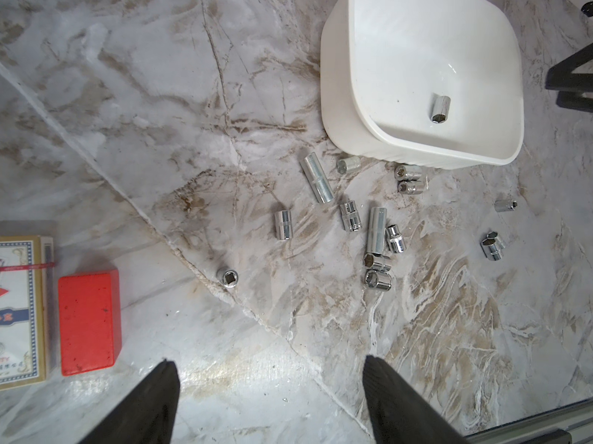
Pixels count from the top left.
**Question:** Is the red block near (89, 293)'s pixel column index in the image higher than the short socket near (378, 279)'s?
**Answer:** no

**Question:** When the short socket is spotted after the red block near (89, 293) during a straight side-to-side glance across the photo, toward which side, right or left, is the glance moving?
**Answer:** right

